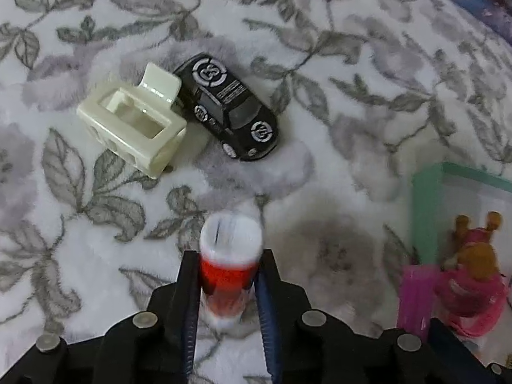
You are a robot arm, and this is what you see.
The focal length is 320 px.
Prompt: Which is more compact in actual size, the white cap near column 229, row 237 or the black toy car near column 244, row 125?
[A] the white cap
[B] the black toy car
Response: [A]

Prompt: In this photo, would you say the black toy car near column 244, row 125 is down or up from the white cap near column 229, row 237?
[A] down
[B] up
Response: [B]

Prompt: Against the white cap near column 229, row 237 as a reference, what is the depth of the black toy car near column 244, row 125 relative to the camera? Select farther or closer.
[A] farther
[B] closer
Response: [A]

